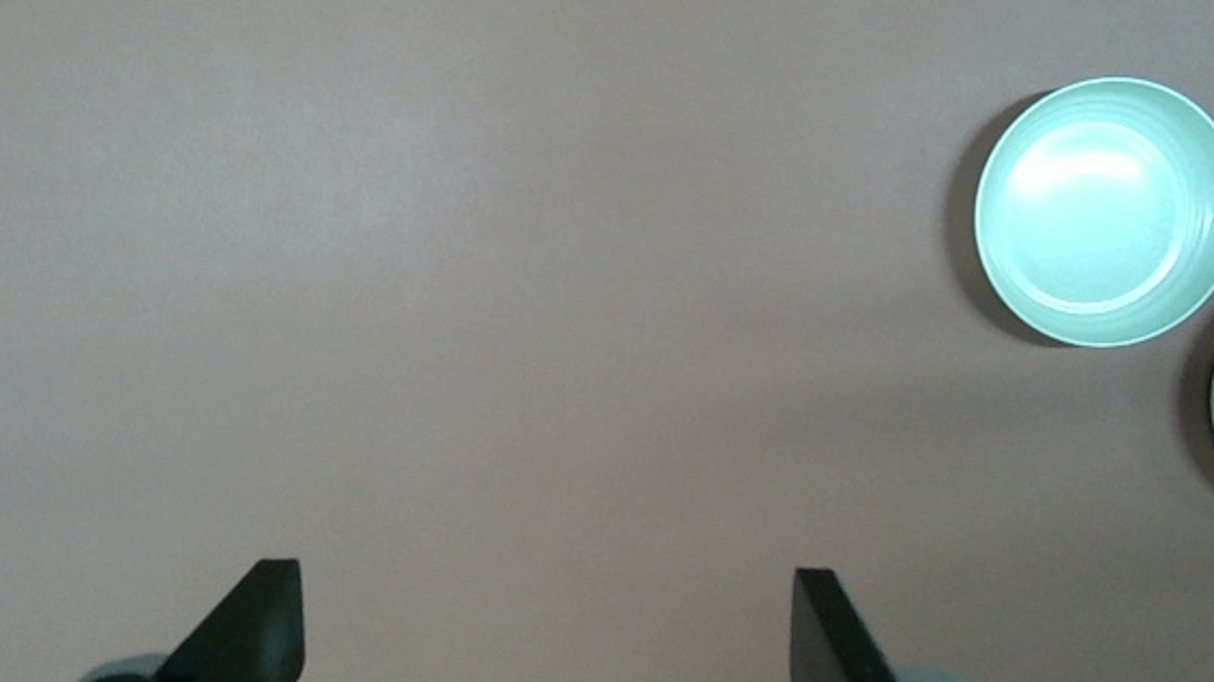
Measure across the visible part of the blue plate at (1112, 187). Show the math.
Real span ≈ 19.8 cm
Edges: (1109, 78), (1109, 344)
Span in the image = 344 − 78 = 266 px
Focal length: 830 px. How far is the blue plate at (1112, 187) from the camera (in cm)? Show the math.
Depth = focal length × real span ÷ span in the image = 830 × 19.8 ÷ 266 = 61.8 cm
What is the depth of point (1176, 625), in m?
0.662
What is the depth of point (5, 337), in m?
0.642
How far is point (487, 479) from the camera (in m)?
0.652
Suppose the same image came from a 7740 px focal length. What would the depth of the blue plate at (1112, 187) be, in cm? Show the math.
Depth = focal length × real span ÷ span in the image = 7740 × 19.8 ÷ 266 = 576.1 cm
